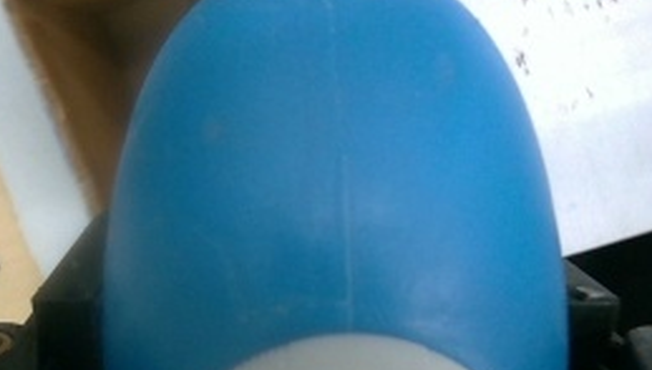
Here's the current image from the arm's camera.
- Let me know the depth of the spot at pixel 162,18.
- ~0.397 m
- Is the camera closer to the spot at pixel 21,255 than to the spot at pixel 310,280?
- no
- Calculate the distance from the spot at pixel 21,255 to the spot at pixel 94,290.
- ~0.434 m
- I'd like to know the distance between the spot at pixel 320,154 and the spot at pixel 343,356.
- ~0.024 m
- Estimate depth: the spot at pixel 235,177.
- ~0.066 m
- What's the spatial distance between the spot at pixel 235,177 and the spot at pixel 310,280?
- ~0.015 m
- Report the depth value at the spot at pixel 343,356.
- ~0.059 m
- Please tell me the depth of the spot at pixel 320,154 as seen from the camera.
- ~0.067 m
